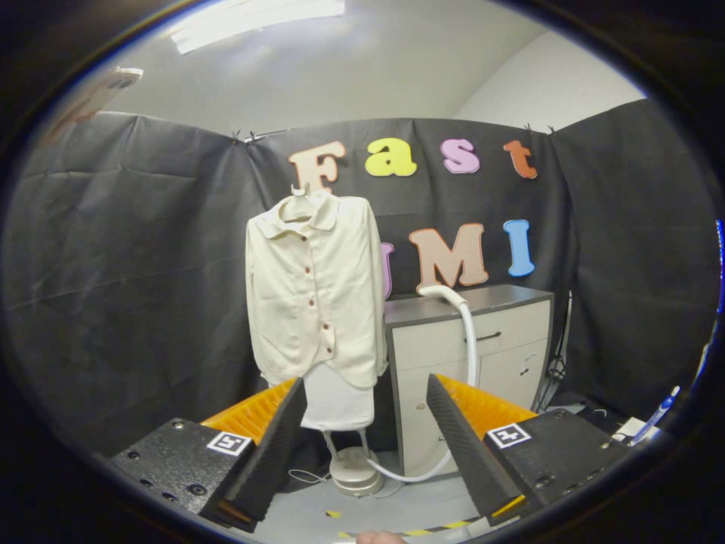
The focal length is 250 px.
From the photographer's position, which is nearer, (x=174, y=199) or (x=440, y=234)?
(x=174, y=199)

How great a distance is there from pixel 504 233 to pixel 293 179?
3.289 ft

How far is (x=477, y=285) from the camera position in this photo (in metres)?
1.038

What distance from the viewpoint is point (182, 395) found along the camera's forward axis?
551 mm

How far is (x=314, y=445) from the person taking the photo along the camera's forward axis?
0.938m

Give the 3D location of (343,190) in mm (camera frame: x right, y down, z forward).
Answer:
(-84, -405, 1013)

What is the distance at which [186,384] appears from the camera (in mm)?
578

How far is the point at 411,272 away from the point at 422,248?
12.4 cm

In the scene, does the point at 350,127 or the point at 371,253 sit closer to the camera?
the point at 371,253

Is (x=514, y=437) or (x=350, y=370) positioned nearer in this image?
(x=514, y=437)

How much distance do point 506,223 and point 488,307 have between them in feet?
2.083

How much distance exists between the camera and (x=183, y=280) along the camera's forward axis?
668 millimetres

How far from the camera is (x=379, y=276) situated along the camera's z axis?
695mm

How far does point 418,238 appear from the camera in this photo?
3.339 feet

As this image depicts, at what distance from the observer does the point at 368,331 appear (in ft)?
2.120

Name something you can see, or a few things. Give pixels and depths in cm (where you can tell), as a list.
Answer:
- hanger (299, 193)
- black cloth wall (121, 272)
- floor (400, 506)
- cream shirt (315, 291): 66.7 cm
- grey-topped cabinet (428, 346): 62.4 cm
- white board (338, 404): 64.8 cm

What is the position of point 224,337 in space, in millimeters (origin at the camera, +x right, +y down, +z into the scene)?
(-490, 259, 752)

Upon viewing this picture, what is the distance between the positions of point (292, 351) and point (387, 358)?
0.928 feet
